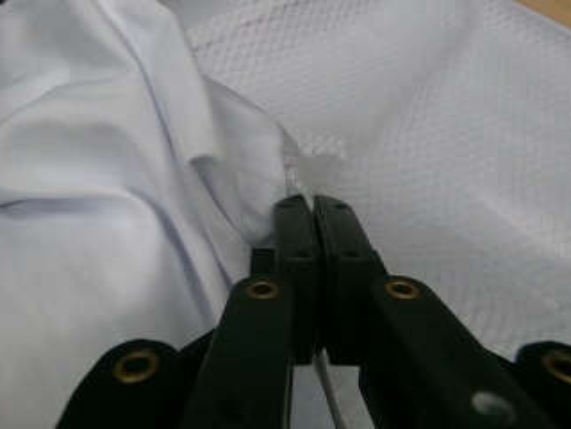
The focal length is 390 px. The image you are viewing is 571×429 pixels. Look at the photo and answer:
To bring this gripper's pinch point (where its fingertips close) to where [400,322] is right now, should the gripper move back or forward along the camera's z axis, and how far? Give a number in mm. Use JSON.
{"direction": "back", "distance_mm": 50}

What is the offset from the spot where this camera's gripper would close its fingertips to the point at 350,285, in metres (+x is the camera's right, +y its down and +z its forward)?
(0.007, 0.008, -0.034)

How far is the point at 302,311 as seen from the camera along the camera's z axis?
0.080 m

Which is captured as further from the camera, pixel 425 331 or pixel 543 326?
pixel 543 326

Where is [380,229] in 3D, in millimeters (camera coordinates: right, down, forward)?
(50, 8, 206)

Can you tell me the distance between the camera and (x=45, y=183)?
6.61 inches

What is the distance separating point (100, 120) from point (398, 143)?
15.8 cm

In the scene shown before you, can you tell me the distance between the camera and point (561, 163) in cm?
22.3

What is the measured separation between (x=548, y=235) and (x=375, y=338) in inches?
7.27

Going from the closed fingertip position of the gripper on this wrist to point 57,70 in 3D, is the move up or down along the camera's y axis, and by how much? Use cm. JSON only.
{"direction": "up", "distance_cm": 7.1}

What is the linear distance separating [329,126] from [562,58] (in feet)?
0.522

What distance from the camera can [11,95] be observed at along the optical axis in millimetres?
173

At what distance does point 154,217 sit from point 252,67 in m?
0.128

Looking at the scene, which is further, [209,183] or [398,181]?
[398,181]

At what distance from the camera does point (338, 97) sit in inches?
9.39

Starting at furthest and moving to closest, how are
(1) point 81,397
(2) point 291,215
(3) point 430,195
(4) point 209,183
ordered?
(3) point 430,195 > (4) point 209,183 > (2) point 291,215 > (1) point 81,397

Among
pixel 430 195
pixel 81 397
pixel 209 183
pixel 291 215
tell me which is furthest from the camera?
pixel 430 195

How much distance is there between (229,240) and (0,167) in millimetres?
109

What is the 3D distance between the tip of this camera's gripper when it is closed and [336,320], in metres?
0.036

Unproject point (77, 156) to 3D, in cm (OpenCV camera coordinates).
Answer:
(-9.2, -2.6, 16.8)

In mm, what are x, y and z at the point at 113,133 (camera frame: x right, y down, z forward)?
(-75, -36, 168)

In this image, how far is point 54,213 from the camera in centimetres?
17.3

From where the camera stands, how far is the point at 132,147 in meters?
0.168

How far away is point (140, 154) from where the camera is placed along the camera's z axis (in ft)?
0.552

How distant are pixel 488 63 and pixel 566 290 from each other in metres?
0.144

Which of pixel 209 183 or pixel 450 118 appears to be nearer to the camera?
pixel 209 183

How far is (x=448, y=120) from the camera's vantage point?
23.3cm
